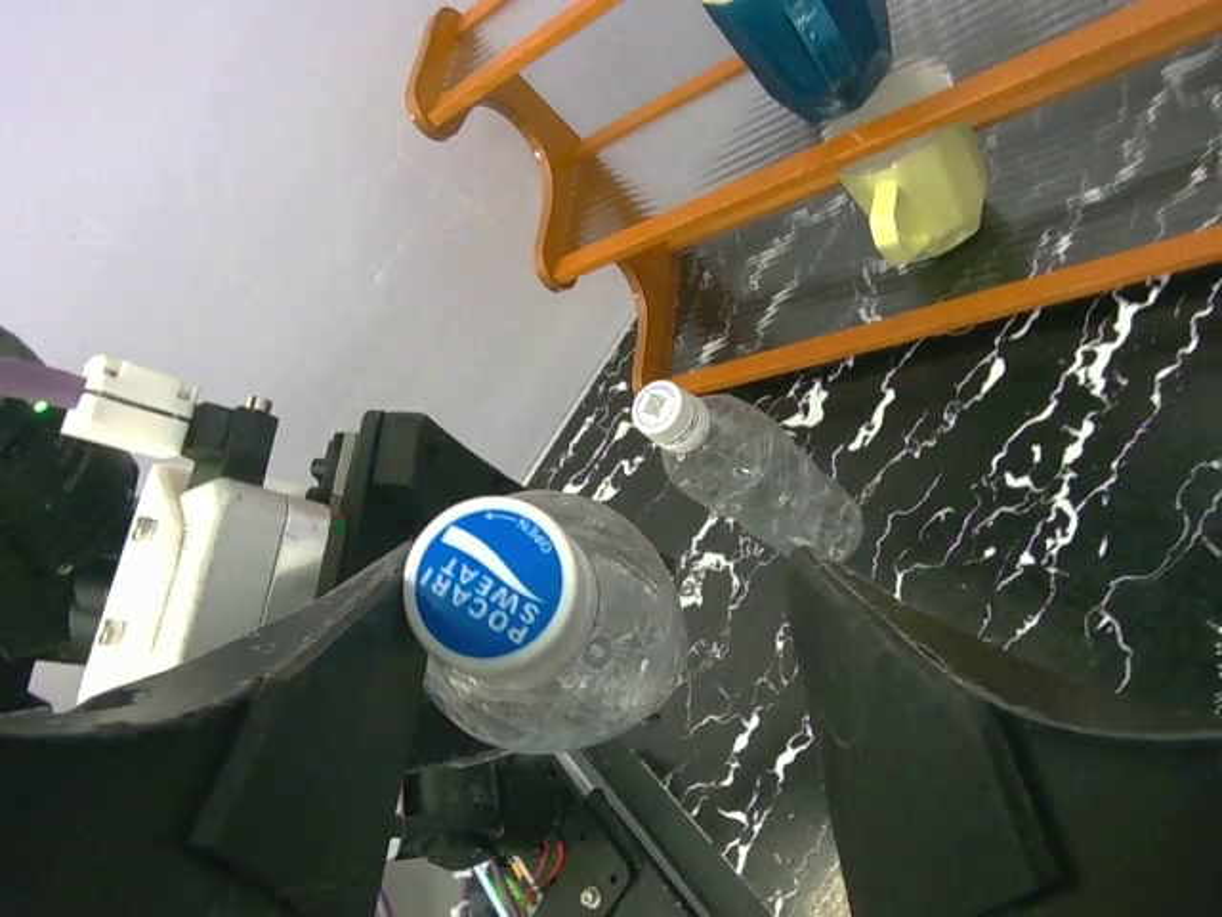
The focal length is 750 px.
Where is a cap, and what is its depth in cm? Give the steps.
Location: (499, 583)
Edge pixels: (414, 547), (588, 634)
Size in the image = √((588 − 414)² + (634 − 547)²) = 195 px
Actual size ≈ 3.1 cm
Depth = focal length × actual size ÷ size in the image = 750 × 3.1 ÷ 195 = 11.9 cm
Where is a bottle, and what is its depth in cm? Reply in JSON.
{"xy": [541, 602], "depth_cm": 11.5}
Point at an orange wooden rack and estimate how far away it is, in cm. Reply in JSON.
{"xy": [455, 77], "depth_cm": 50.7}
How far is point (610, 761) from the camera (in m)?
0.572
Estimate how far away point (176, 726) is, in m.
0.065
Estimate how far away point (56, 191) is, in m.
0.504
